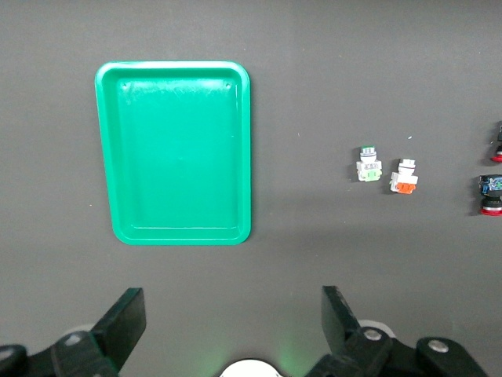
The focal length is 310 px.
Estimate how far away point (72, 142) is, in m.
0.566
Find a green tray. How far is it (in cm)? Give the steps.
Location: (175, 122)
Edge pixels: (172, 61), (174, 244)
Apparent size = sqrt((174 - 172)^2 + (244 - 61)^2) = 183 px
Actual size ≈ 33.0 cm
Depth = focal length * actual size / apparent size = 310 * 33.0 / 183 = 55.9 cm
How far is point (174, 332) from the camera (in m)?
0.673
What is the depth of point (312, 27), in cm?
51.6
